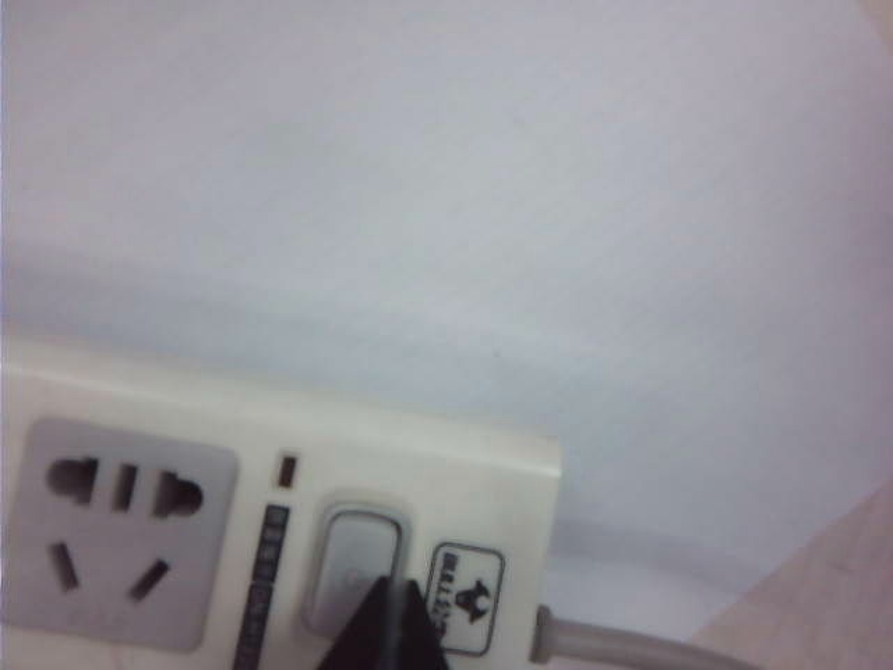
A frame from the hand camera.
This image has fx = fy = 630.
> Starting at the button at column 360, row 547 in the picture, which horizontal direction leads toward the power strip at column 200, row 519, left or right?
left
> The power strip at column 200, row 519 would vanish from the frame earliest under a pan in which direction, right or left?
right
